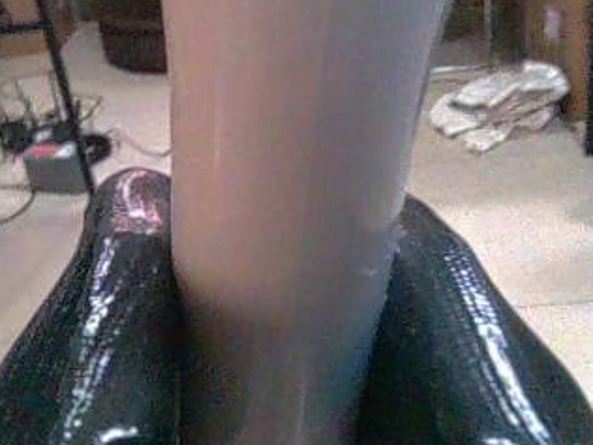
In this image, is the surface at x=256, y=275 over 1.5in away from the camera? (Y/N)

Y.

camera to the surface at x=216, y=209 distance pls

About 2.5in.

the depth at the surface at x=151, y=335?

About 2.6in.

What's the distance to the surface at x=152, y=237 from the camera position?

About 3.0in.

Give an estimate of the distance between the surface at x=353, y=419 and the surface at x=256, y=275.

About 1.0in.

At what distance from the camera does the surface at x=353, y=419 appear?

About 3.2in.

If I'm looking through this camera, how far away is the surface at x=406, y=139?

About 2.5in.

